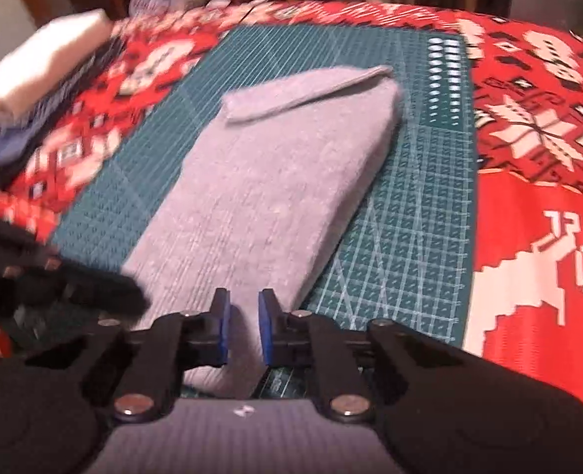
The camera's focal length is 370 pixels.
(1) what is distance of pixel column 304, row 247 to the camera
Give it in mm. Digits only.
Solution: 186
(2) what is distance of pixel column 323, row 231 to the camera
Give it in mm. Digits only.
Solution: 192
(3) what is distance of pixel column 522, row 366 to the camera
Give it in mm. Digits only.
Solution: 155
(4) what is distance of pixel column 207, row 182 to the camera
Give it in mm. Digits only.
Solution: 209
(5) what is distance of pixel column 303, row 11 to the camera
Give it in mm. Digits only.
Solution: 449
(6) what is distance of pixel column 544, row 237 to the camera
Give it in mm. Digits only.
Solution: 195
